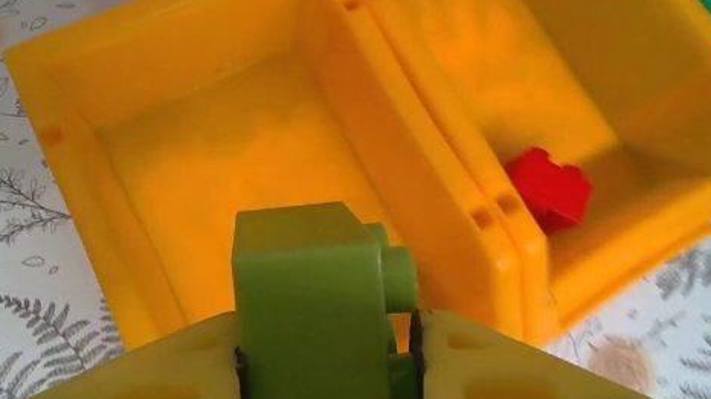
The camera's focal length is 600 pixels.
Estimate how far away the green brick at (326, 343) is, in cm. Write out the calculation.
Actual span: about 2.1 cm
Edge pixels: (241, 351), (390, 338)
Apparent span = sqrt((390 - 241)^2 + (351 - 338)^2) = 150 px
Depth = focal length * actual span / apparent span = 600 * 2.1 / 150 = 8.4 cm
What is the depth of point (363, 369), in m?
0.08
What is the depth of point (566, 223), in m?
0.25
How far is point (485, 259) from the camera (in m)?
0.19
